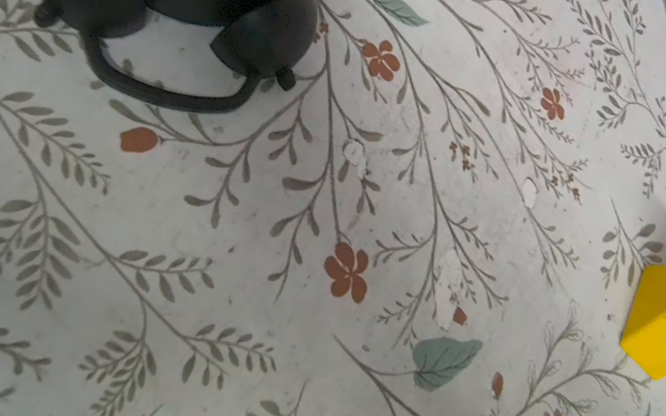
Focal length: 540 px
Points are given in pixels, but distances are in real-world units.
The Euclidean distance from the point at column 606, row 121 to the point at column 33, row 415 measures 26 cm.
Comparing the point at column 33, row 415 and the point at column 603, row 317, the more distant object is the point at column 603, row 317.
The actual distance between the point at column 283, row 142 and the point at column 403, row 78 is close to 6 cm.
The distance from the camera to the point at column 413, row 218 is 20 cm.
The vector from the point at column 413, row 218 to the point at column 603, row 317 has a length of 11 cm.
